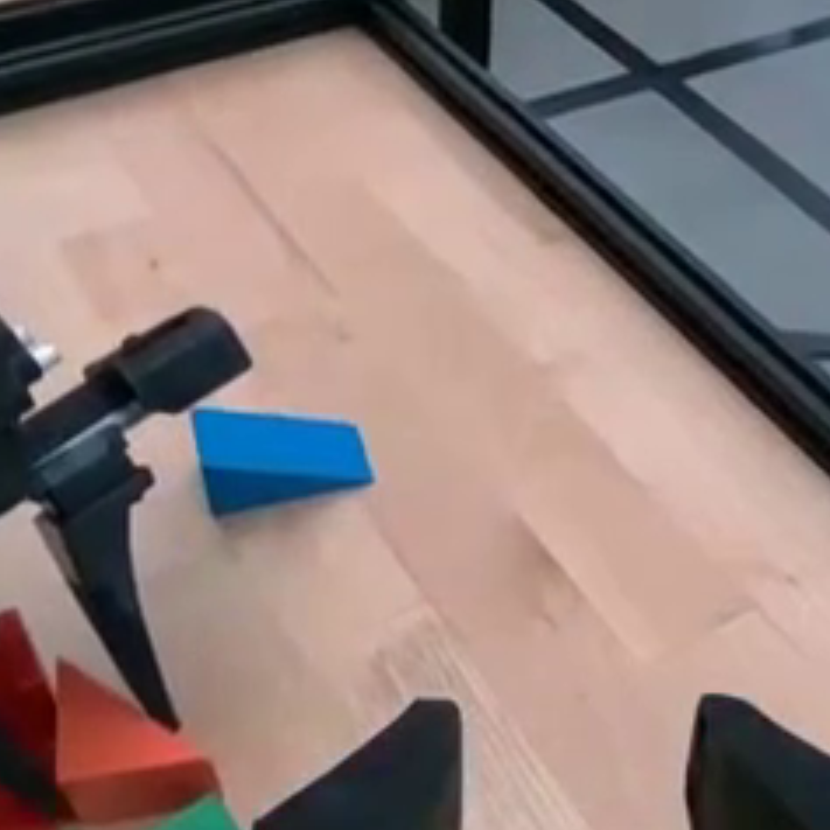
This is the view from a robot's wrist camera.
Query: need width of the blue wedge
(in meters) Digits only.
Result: 0.034
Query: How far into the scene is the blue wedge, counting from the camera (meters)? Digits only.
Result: 0.404
